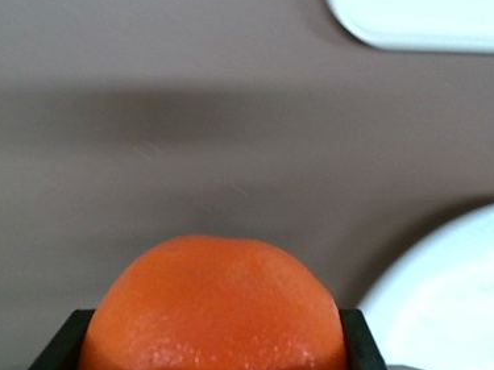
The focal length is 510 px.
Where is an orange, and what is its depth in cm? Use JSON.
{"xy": [214, 346], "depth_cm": 11.7}
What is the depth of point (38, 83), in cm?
24.4
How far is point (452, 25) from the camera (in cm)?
28.3
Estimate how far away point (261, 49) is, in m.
0.27
